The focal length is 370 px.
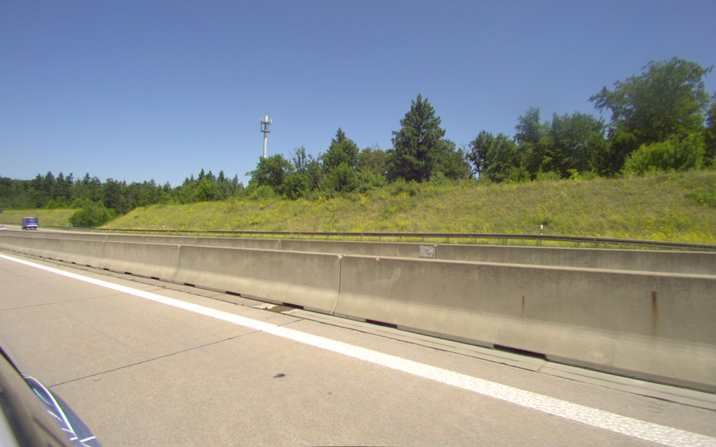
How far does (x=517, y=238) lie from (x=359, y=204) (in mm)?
22345

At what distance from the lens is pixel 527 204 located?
1202 inches

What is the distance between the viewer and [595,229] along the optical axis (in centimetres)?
2445

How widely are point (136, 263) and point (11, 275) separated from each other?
4.69 meters

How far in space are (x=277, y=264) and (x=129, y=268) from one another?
7.36m

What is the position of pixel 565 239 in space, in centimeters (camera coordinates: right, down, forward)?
(1218, 94, 2127)

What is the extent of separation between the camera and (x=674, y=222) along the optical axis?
73.5ft

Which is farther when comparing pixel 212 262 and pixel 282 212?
pixel 282 212

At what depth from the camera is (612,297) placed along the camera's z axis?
3.91m

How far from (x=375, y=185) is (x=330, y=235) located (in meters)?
16.3

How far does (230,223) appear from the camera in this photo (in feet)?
183

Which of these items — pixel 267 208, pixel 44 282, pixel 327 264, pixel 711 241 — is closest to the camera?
pixel 327 264

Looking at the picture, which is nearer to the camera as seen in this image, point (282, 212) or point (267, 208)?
point (282, 212)

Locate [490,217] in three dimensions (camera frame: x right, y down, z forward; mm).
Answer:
(11496, -410, 30889)

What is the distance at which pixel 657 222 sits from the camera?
22.8m

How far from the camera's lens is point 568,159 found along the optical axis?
62.6 metres

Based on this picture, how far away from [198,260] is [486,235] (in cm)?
1941

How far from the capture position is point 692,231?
21.2 metres

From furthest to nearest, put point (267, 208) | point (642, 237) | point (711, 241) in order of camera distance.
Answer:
point (267, 208), point (642, 237), point (711, 241)

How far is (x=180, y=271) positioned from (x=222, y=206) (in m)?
56.9

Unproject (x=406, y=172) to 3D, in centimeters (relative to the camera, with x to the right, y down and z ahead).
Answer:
(1062, -959, 7358)

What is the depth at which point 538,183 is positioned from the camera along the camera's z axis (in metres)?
32.1
